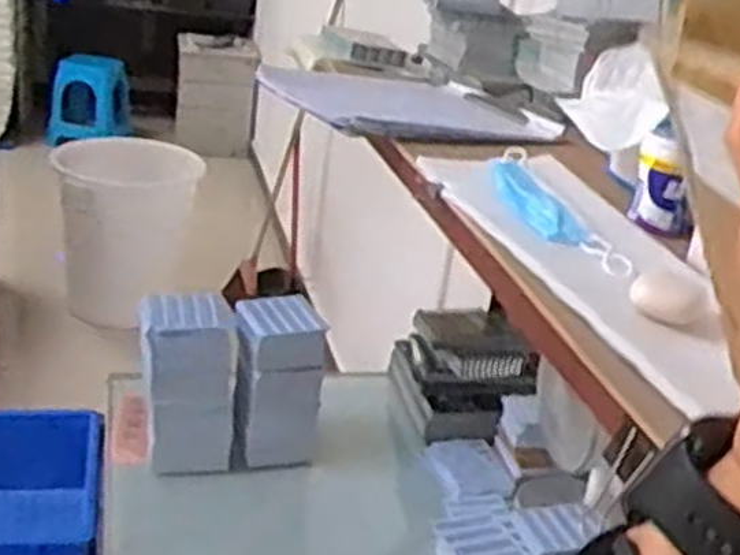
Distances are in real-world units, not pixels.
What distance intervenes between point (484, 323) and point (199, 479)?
62.7cm

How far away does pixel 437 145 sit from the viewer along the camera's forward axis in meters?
1.015

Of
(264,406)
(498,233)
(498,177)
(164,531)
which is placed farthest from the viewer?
(264,406)

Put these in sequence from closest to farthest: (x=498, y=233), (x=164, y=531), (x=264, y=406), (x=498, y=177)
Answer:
1. (x=498, y=233)
2. (x=498, y=177)
3. (x=164, y=531)
4. (x=264, y=406)

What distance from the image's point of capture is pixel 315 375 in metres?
1.477

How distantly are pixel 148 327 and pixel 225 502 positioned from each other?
10.64 inches

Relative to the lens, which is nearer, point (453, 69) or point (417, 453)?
point (453, 69)

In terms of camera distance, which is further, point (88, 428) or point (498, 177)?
point (88, 428)

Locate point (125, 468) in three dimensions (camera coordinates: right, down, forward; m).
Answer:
(-0.368, 0.286, 1.474)

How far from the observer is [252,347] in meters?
1.444

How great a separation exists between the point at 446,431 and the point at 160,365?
0.472 m

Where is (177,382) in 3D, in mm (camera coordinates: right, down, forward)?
(-283, 153, 1441)

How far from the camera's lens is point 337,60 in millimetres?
1365

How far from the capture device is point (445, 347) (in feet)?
5.388

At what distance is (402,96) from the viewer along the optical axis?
120.1cm

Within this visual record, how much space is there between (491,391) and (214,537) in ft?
1.707

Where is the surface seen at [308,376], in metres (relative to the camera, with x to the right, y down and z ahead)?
(-0.092, 0.149, 1.476)

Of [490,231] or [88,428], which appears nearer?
[490,231]

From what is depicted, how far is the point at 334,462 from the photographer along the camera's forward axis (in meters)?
1.531

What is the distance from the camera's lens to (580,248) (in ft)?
2.495

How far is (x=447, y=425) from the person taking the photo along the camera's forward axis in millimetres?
1591

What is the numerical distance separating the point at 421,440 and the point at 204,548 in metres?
0.465

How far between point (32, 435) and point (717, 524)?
156.0cm
